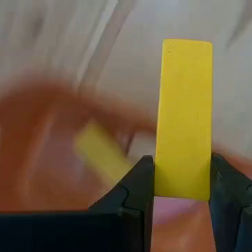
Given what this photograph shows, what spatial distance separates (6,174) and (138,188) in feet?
0.621

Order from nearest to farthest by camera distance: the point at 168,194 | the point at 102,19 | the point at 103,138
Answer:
the point at 168,194, the point at 102,19, the point at 103,138

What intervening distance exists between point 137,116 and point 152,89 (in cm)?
2.9

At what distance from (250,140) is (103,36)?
0.181 metres

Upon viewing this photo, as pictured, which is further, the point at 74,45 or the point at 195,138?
the point at 74,45

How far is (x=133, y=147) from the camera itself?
8.75 inches

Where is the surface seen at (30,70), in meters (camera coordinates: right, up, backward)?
(-0.080, 0.047, -0.205)

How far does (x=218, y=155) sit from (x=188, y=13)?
0.157 meters

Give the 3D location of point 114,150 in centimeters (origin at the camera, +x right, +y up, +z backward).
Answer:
(-1.0, -2.3, -22.2)

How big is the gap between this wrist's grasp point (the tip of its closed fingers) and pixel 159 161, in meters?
0.020

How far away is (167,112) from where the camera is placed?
0.096 meters

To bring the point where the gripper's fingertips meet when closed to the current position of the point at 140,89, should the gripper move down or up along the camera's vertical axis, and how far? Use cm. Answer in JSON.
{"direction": "up", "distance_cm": 5.4}

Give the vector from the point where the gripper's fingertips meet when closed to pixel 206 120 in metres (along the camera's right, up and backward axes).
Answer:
(0.009, 0.023, 0.014)

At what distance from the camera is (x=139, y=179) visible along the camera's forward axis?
7.8 centimetres

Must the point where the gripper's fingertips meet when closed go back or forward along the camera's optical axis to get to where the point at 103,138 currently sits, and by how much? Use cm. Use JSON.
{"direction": "forward", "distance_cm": 11.2}

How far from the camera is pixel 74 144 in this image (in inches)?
8.62

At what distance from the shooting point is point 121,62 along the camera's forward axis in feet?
0.677

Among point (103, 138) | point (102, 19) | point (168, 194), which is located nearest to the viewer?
point (168, 194)

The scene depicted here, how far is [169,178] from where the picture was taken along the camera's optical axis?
0.089m

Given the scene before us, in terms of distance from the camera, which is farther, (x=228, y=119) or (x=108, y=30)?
(x=228, y=119)

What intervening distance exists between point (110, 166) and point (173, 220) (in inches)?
3.41

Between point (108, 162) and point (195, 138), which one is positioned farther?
point (108, 162)

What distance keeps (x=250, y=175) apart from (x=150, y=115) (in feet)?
0.435

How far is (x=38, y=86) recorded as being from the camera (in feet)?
0.681

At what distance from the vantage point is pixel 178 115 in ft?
0.311

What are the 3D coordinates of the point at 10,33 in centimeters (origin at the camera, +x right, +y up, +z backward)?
(-9.3, 7.6, -19.8)

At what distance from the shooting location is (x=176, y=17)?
0.200 m
